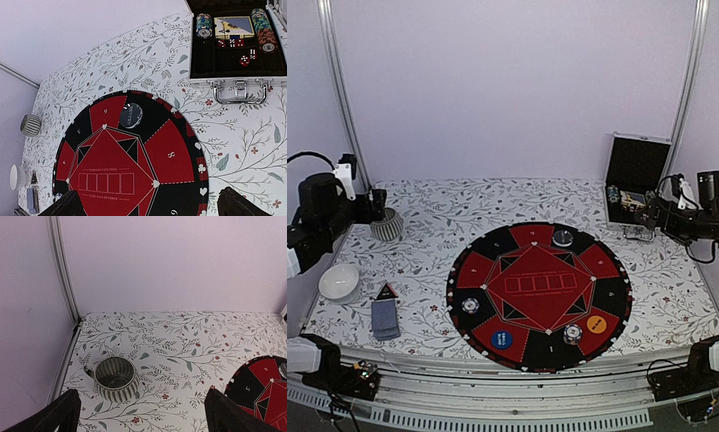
Operator: Operator question: how far should I jog the arm left/right and up/down to center on the open case at 238,80?
Robot: Approximately 163 millimeters to the right and 32 millimeters up.
Operator: Depth of the open case at 238,80 from the viewer?
Robot: Close to 261 millimeters.
